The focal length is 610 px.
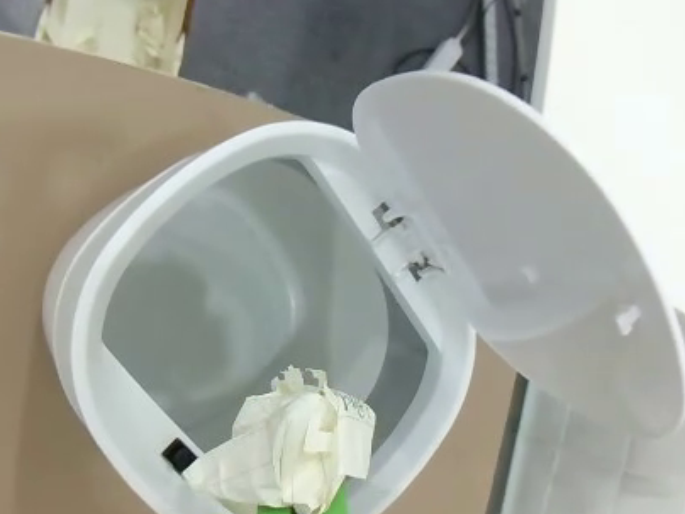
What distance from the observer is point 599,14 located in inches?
19.19

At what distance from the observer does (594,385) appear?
0.155 metres

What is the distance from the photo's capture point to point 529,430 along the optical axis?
159.3cm

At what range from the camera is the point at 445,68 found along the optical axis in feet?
4.926

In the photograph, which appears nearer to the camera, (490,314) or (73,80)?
(490,314)

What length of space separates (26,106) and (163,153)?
73mm

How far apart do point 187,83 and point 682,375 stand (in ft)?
0.873

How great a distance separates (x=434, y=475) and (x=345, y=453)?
0.966 feet

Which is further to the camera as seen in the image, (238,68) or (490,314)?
(238,68)

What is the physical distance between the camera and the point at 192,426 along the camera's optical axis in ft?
0.996

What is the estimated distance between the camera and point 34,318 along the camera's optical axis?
26.4 centimetres

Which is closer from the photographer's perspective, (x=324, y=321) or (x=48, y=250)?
(x=48, y=250)

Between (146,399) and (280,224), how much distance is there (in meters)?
0.132

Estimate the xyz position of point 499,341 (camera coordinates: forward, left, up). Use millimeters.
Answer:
(200, -53, -28)

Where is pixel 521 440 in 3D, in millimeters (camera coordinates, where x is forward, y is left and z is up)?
(1607, -501, -498)

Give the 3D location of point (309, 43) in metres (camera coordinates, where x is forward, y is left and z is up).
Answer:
(1.336, 0.071, 0.484)

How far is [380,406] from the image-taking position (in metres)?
0.245

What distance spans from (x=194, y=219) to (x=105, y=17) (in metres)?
0.811

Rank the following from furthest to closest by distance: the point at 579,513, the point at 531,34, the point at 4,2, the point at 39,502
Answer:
1. the point at 531,34
2. the point at 579,513
3. the point at 4,2
4. the point at 39,502

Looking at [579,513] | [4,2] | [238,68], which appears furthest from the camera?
[579,513]

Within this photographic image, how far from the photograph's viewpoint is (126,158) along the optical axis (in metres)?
0.288

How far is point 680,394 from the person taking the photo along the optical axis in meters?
0.118

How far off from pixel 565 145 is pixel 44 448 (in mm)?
269
